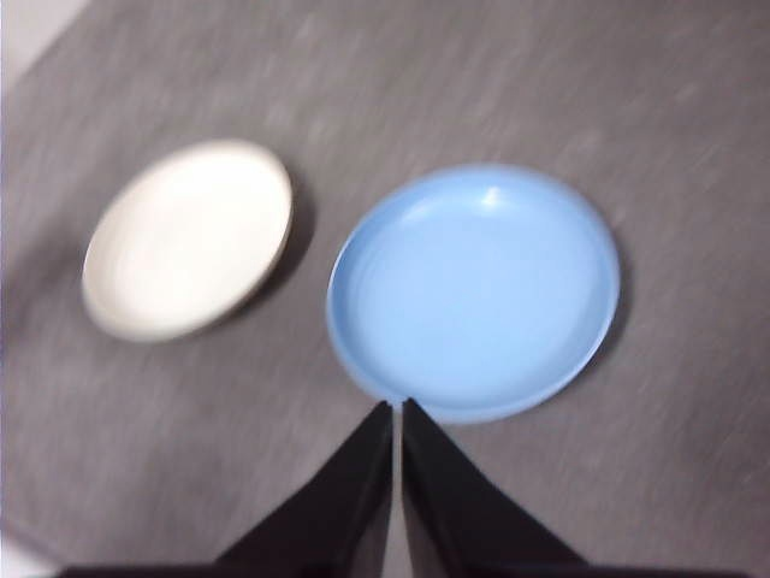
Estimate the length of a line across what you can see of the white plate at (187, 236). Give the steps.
Physical size ≈ 19.8 cm
Opposite edges: (84, 303), (289, 180)
Size in pixels = √((289 - 84)² + (303 - 180)²) = 239 px
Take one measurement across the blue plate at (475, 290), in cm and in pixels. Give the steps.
Physical size ≈ 19.8 cm
Opposite edges: (346, 242), (600, 342)
Size in pixels = √((600 - 346)² + (342 - 242)²) = 273 px
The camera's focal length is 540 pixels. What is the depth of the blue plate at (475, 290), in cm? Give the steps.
Depth = focal length × physical size / size in pixels = 540 × 19.8 / 273 = 39.2 cm
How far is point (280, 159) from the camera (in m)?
0.522
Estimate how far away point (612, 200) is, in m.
0.402
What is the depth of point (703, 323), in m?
0.344
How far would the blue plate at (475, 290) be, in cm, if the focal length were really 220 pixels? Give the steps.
Depth = focal length × physical size / size in pixels = 220 × 19.8 / 273 = 16.0 cm
